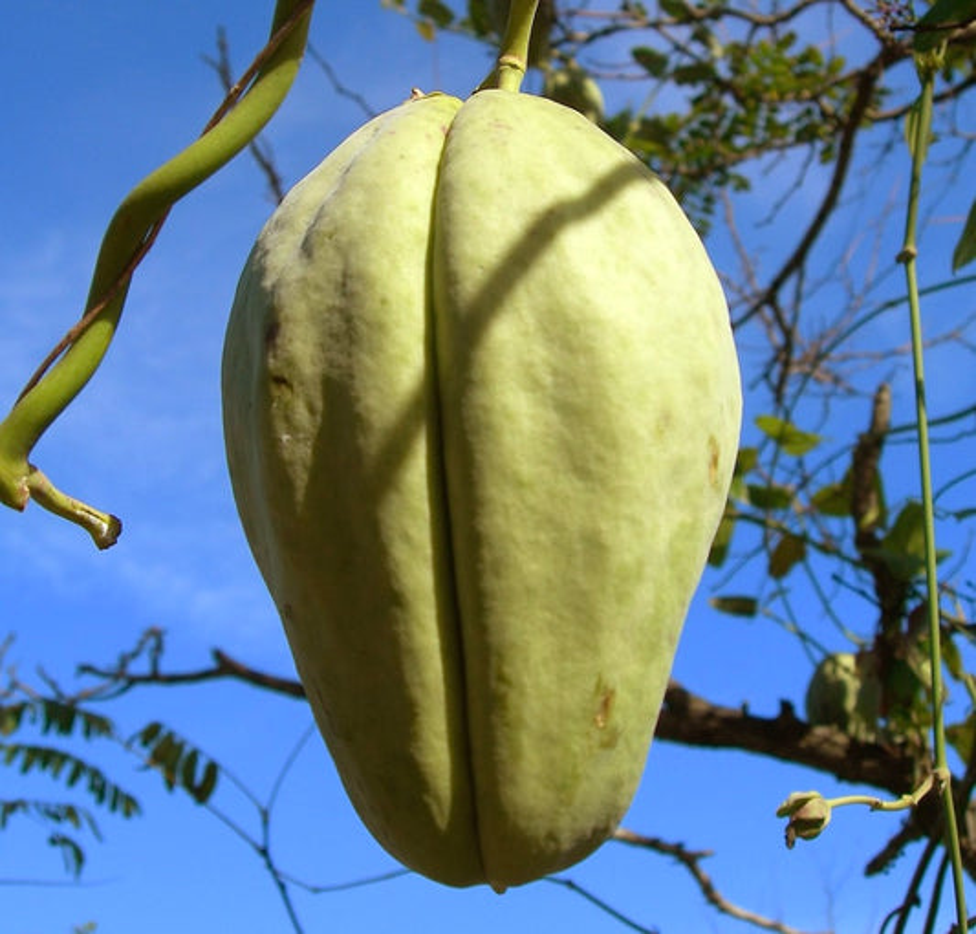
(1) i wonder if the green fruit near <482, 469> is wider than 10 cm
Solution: No
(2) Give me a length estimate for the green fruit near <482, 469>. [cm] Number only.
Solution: 12.0
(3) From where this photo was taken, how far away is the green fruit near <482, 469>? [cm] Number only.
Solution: 29.9
